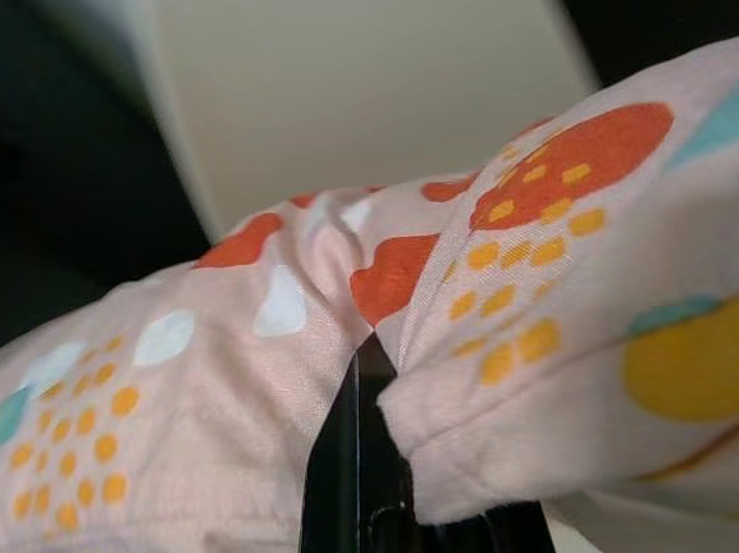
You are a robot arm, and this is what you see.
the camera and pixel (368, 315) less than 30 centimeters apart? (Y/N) Y
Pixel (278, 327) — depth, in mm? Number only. 128
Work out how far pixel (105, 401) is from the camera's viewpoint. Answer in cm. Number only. 13.5
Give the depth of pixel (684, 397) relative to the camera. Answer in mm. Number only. 65
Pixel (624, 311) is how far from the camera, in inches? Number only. 2.7
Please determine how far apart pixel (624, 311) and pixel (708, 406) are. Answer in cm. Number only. 1.5
